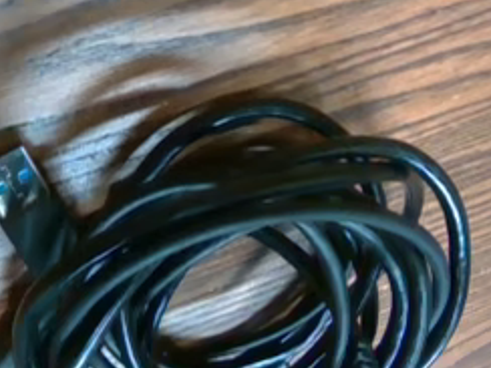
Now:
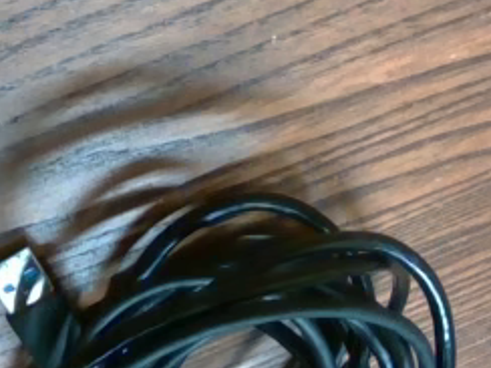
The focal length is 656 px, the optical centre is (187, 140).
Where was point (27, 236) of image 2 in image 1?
[21, 135]
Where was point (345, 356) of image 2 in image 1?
[352, 276]
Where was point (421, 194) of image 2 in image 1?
[438, 111]
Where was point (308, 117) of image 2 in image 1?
[326, 19]
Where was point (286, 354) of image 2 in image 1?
[290, 274]
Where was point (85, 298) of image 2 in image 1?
[83, 206]
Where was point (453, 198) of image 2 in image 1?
[471, 117]
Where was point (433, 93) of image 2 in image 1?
[459, 0]
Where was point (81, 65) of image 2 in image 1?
out of view
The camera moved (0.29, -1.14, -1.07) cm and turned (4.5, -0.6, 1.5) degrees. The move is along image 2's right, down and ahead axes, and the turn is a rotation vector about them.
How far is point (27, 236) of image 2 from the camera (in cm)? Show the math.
Match in image 1: (21, 135)
Lens distortion: small
With the camera's turn undone = (21, 135) rotated by (-4.5, 0.6, -1.5) degrees = (28, 191)
Disparity in y = 191 − 236 = -45 px
Pixels from centre = 191 − 140 = 51 px
Depth = (focal length × move down − pixels from centre × move ahead) ÷ disparity = (656 × (-1.14) − 51 × (-1.07)) ÷ (-45) = (-747.84 − (-54.57)) ÷ (-45) = -693.27 ÷ (-45) = 15.4 cm
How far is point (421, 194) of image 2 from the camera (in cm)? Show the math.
Match in image 1: (438, 111)
Lens distortion: small
With the camera's turn undone = (438, 111) rotated by (-4.5, 0.6, -1.5) degrees = (446, 156)
Disparity in y = 156 − 194 = -38 px
Pixels from centre = 156 − 140 = 16 px
Depth = (focal length × move down − pixels from centre × move ahead) ÷ disparity = (656 × (-1.14) − 16 × (-1.07)) ÷ (-38) = (-747.84 − (-17.12)) ÷ (-38) = -730.72 ÷ (-38) = 19.2 cm
